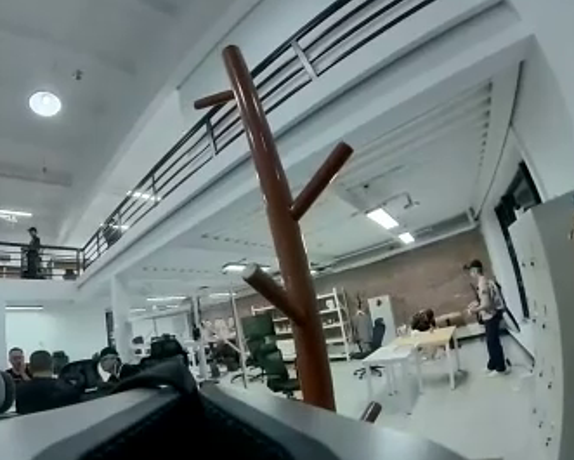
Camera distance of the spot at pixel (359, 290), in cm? 614.2
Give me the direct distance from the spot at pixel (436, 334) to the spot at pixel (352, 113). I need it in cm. 378.8
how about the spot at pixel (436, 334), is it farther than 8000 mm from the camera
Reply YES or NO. NO
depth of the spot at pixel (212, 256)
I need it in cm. 437.4
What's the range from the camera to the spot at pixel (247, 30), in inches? 115.9
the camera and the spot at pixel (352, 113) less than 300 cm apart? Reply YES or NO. YES
